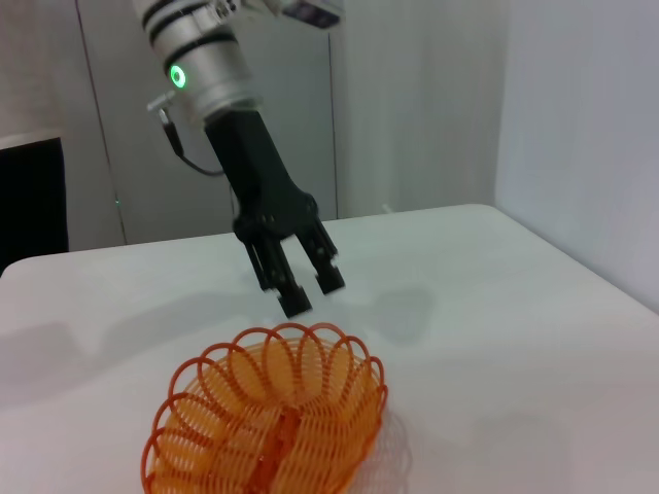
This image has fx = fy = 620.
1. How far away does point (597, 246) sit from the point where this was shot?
0.659 meters
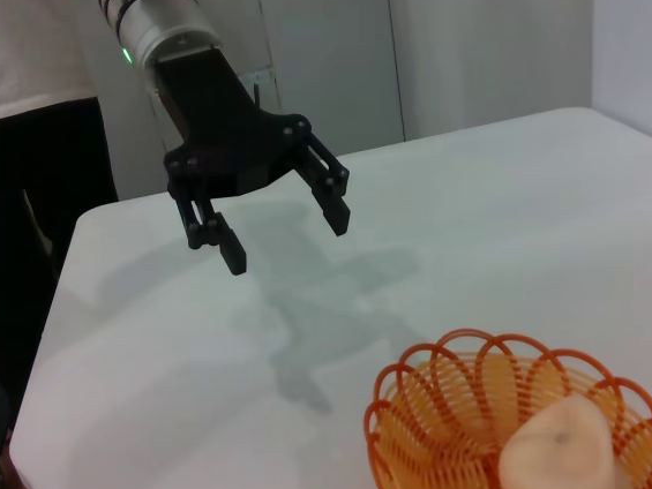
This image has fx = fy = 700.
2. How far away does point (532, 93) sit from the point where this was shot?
1.201 meters
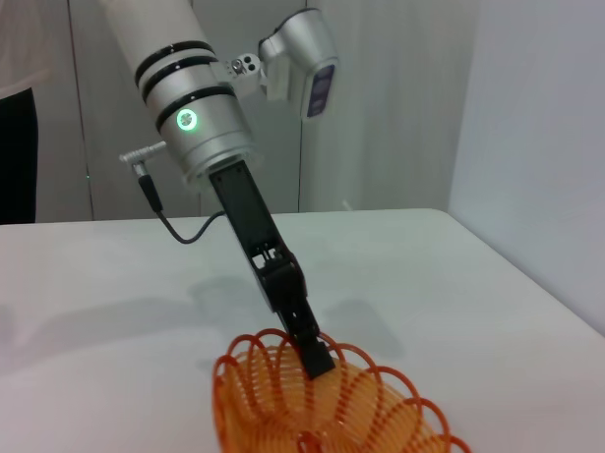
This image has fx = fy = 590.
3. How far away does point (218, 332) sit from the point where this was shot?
0.533 meters
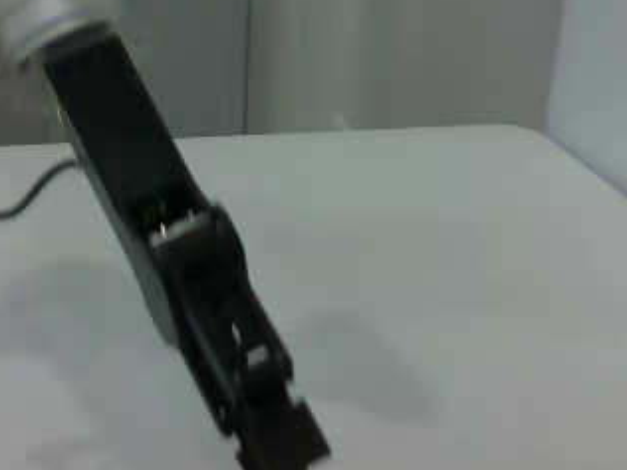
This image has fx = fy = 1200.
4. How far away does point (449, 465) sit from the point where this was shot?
0.500 meters
